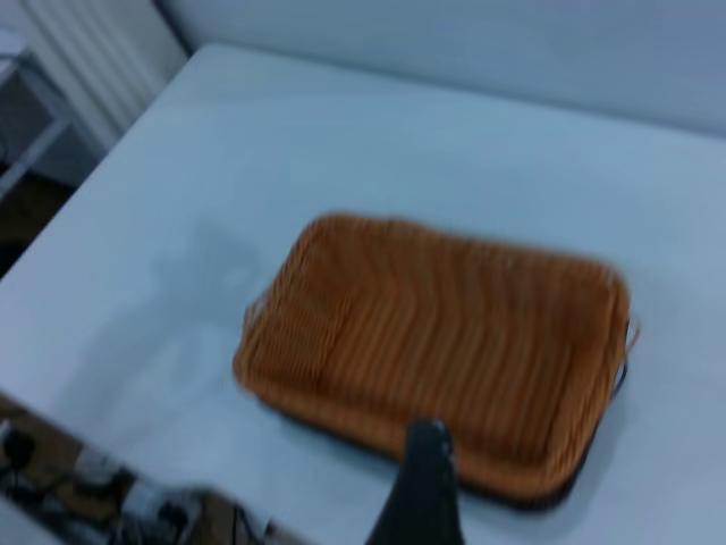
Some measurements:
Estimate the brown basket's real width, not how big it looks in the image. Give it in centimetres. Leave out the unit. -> 19.6
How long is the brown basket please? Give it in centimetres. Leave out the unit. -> 30.3
